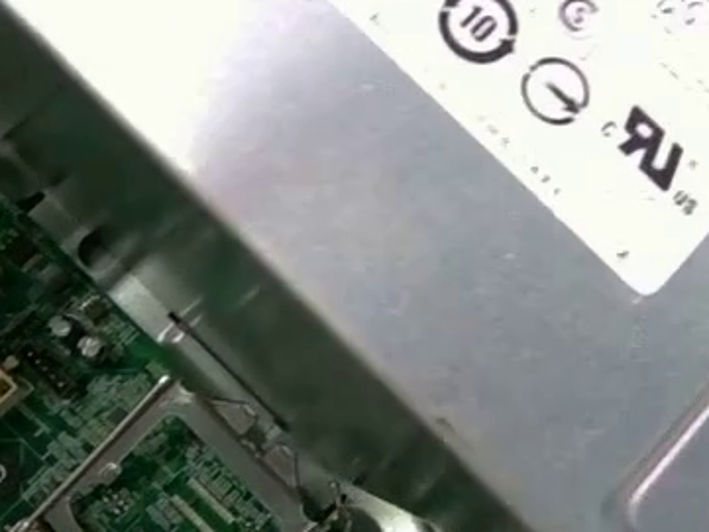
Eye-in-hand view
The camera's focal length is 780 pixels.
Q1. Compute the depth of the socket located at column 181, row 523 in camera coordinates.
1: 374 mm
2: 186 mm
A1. 2

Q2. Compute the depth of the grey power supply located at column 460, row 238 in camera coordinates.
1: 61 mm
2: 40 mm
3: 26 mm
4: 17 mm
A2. 1

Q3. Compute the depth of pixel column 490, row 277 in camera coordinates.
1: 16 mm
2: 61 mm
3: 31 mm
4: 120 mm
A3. 2

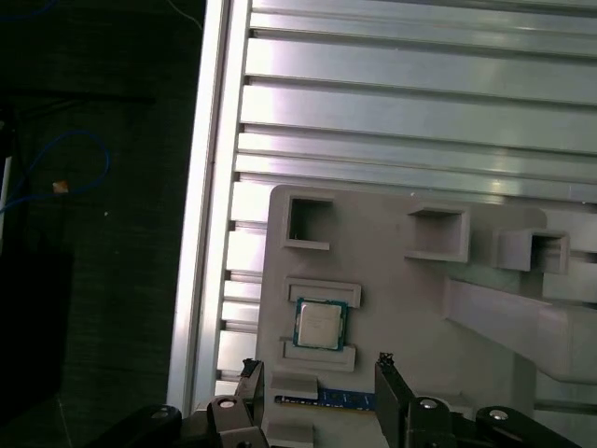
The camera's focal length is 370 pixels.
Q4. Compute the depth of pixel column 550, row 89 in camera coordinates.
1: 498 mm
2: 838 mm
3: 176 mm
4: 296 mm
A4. 4

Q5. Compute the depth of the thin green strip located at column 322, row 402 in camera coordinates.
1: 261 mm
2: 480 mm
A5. 1

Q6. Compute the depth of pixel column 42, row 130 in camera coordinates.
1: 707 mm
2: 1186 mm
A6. 2

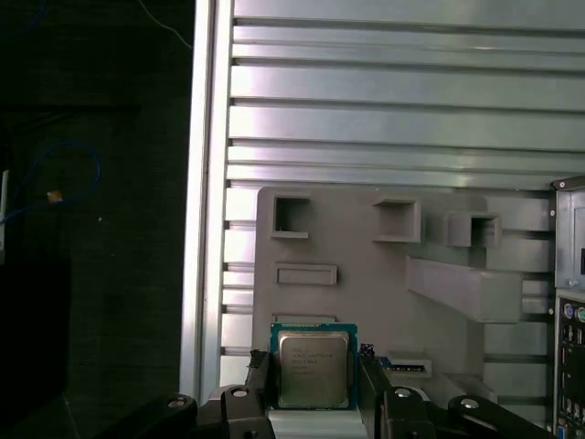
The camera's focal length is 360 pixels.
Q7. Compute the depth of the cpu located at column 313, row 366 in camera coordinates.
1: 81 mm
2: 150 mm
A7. 2

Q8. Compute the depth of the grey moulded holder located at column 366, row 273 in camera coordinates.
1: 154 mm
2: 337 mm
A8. 2

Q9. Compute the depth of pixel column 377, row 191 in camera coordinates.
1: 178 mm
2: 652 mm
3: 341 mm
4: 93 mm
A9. 3

